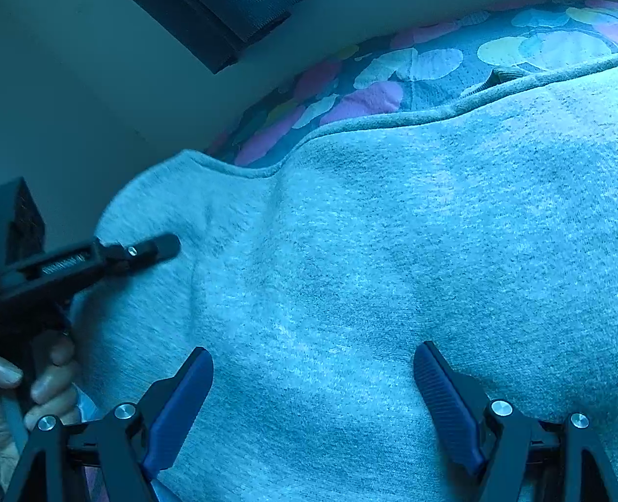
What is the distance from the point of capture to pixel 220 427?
0.437ft

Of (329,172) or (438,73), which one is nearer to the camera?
(329,172)

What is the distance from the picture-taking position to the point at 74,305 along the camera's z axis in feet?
0.512

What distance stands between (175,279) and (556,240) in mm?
212

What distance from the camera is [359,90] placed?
36.1cm

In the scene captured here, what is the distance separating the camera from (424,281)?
0.129m

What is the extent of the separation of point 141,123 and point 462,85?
1.037 metres

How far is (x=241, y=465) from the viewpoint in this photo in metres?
0.116

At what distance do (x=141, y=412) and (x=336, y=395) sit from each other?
78 mm

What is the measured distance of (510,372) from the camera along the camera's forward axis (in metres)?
0.083

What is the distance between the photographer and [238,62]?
615 mm

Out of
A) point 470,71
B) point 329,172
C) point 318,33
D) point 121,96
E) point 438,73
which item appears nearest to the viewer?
point 329,172

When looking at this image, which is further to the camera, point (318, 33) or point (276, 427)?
point (318, 33)

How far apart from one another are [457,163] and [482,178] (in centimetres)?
2.1

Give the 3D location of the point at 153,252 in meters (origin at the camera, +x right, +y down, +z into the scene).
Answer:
(-0.099, 0.000, 0.175)

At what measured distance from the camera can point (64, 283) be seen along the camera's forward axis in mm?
119

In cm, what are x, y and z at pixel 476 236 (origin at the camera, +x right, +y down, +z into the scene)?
(7.6, -0.8, 12.2)

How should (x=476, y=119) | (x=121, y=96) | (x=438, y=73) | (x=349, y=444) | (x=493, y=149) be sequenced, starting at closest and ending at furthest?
(x=349, y=444)
(x=493, y=149)
(x=476, y=119)
(x=438, y=73)
(x=121, y=96)

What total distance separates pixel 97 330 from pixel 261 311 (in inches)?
4.58

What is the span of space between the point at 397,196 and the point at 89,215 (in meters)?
1.007

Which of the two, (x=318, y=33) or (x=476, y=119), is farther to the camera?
(x=318, y=33)

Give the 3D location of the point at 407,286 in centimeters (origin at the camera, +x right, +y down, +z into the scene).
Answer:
(4.5, 1.6, 13.2)

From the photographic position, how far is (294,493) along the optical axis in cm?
9.7
